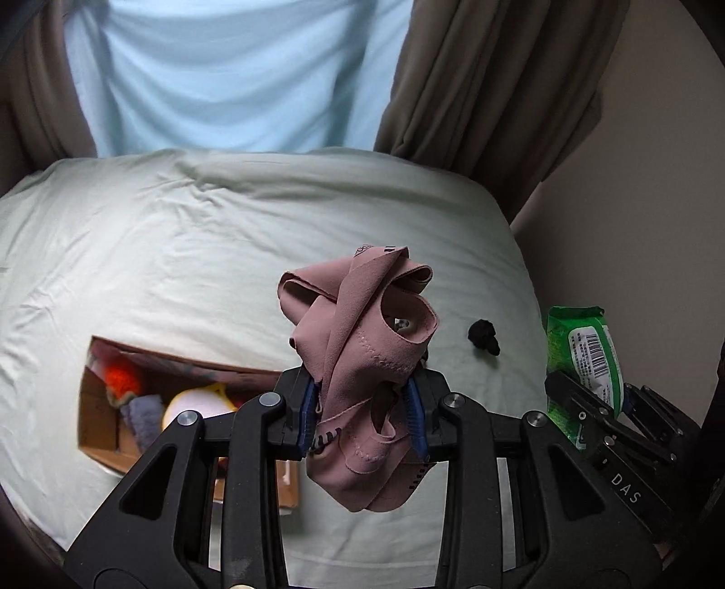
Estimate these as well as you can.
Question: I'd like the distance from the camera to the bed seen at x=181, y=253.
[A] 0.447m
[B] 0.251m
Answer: [A] 0.447m

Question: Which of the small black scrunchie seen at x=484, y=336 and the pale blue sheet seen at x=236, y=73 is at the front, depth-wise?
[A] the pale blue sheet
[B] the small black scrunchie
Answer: [B] the small black scrunchie

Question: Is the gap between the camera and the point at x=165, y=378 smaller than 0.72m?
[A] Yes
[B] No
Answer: [A] Yes

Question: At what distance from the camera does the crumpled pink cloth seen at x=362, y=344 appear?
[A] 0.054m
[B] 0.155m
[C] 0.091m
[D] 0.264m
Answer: [C] 0.091m

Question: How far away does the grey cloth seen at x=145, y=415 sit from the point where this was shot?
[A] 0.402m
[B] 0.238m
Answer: [B] 0.238m

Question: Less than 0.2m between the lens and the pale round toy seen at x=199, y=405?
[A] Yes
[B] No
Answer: [B] No

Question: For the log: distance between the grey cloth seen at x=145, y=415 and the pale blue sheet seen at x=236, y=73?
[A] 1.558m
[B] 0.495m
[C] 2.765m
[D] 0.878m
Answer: [D] 0.878m

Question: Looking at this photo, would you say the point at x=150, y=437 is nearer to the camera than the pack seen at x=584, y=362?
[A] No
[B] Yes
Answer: [A] No

